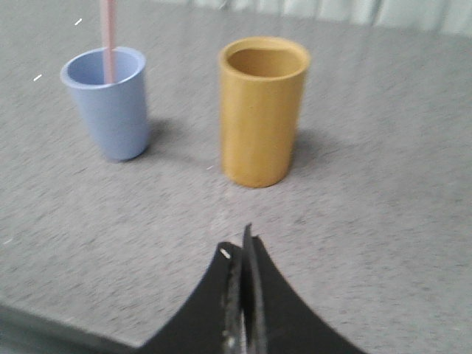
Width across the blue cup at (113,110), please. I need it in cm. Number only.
6.7
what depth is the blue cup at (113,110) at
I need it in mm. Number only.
364
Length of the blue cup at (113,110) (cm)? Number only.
12.0
